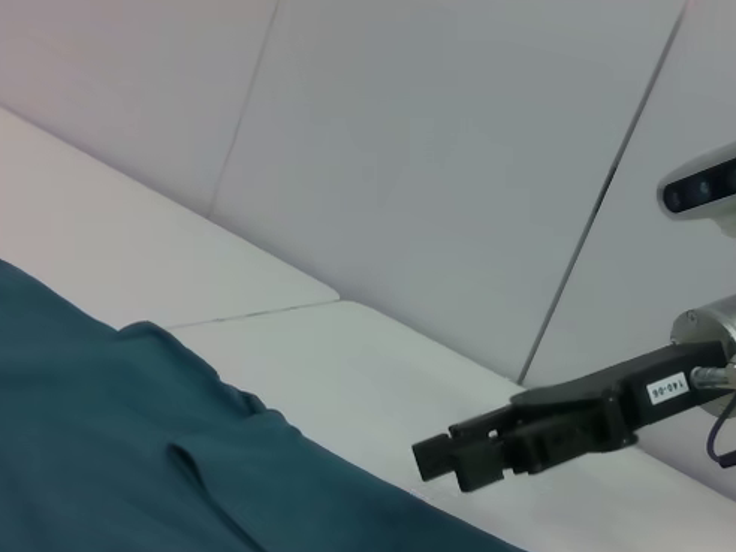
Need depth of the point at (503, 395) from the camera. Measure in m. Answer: 0.785 m.
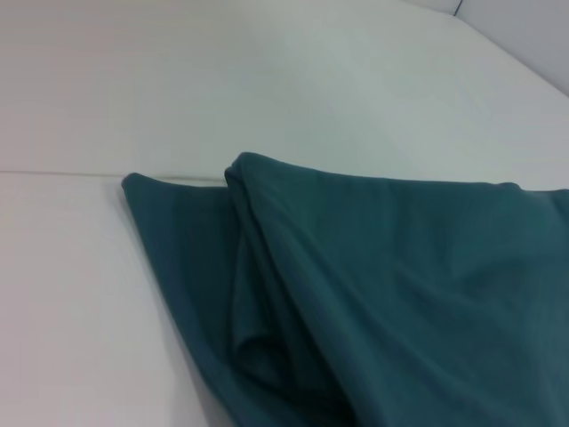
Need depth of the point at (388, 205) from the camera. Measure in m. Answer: 0.377 m.
